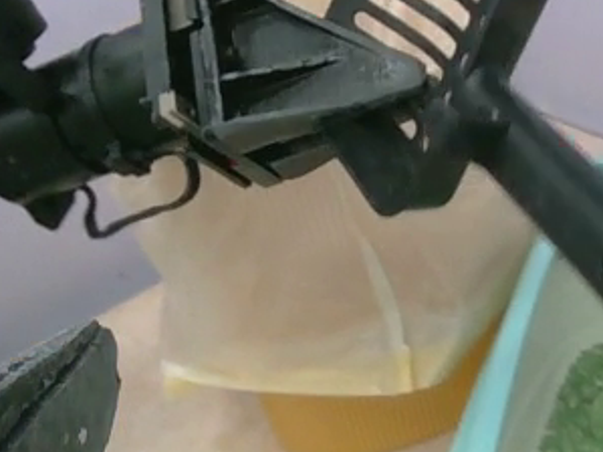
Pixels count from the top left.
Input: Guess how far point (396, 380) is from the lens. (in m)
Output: ~0.550 metres
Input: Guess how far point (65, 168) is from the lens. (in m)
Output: ~0.396 metres
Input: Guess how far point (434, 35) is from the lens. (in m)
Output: ~0.327 metres
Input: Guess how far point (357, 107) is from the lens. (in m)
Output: ~0.322 metres
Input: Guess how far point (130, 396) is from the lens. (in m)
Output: ~0.787 metres
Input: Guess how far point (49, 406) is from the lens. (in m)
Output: ~0.123 metres
